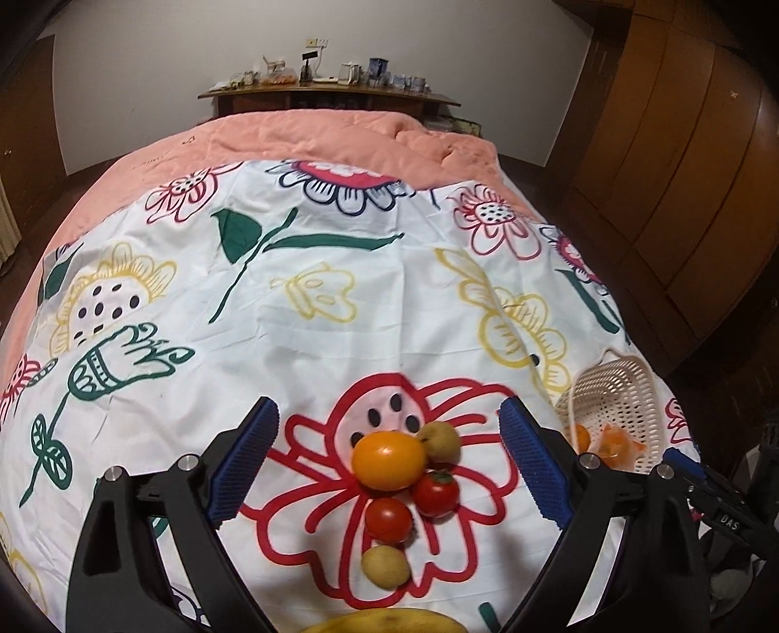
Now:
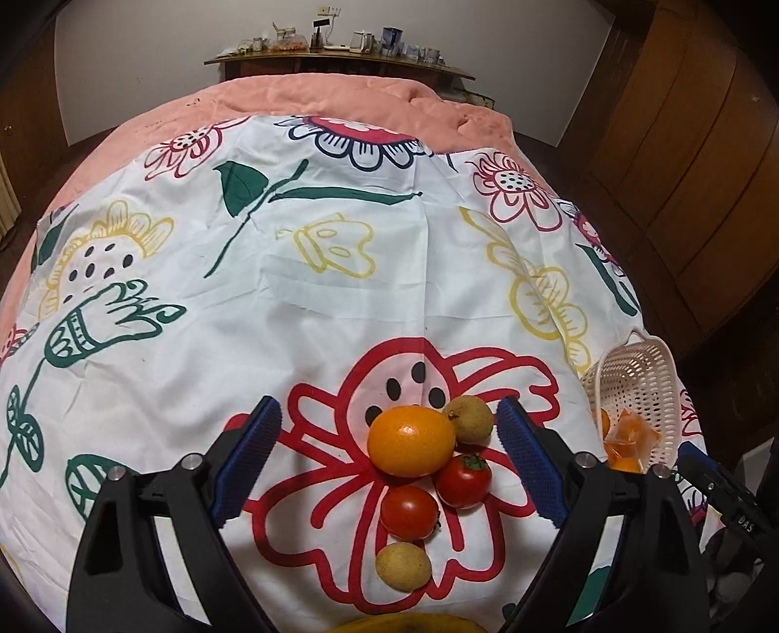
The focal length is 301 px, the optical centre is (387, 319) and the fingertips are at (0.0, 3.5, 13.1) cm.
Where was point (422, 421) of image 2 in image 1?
[397, 443]
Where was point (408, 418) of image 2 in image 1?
[385, 441]
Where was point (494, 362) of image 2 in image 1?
[463, 390]
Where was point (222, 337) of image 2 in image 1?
[228, 377]
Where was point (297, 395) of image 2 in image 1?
[292, 424]
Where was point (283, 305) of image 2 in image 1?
[278, 349]
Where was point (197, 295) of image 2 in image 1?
[203, 339]
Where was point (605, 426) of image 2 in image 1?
[583, 443]
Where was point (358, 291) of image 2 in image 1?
[342, 334]
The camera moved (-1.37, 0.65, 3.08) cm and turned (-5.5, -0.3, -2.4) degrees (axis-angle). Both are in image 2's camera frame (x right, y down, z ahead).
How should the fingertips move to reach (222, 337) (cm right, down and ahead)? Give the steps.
Same point in image 1: (228, 377)
Lens distortion: too large to triangulate
Depth ≈ 15.2 cm
Right of the camera ≈ -9.3 cm
Down from the camera ≈ 1.0 cm
Offset = (right, down, depth) − fingertips = (-9.3, 1.0, 15.2) − (0.0, 3.5, 13.1) = (-9.3, -2.5, 2.1) cm
Between the fingers? no
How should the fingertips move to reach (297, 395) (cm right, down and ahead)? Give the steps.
Same point in image 1: (292, 424)
Lens distortion: small
With the camera's turn undone = (292, 424) rotated by (5.5, 0.3, 2.4) degrees = (293, 389)
Parallax in y = 389 − 395 = -6 px, too small to triangulate
Depth ≈ 14.7 cm
Right of the camera ≈ -4.6 cm
Down from the camera ≈ 3.9 cm
Offset = (right, down, depth) − fingertips = (-4.6, 3.9, 14.7) − (0.0, 3.5, 13.1) = (-4.6, 0.4, 1.6) cm
Between the fingers? no
